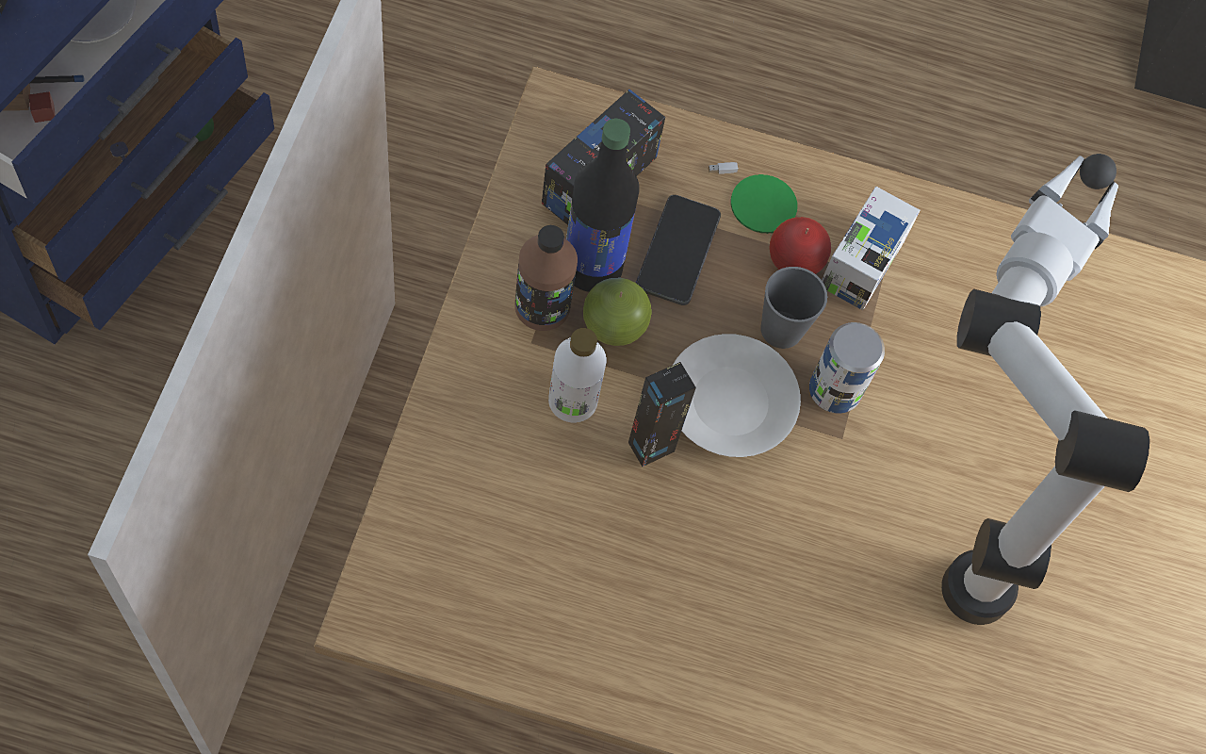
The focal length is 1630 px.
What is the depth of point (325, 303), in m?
2.37
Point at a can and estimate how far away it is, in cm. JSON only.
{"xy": [846, 368], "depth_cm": 188.5}
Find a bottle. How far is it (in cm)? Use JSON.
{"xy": [603, 209], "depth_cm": 186.3}
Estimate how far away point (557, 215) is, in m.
2.07
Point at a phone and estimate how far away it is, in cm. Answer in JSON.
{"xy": [678, 250], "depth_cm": 206.3}
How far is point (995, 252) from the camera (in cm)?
211.6
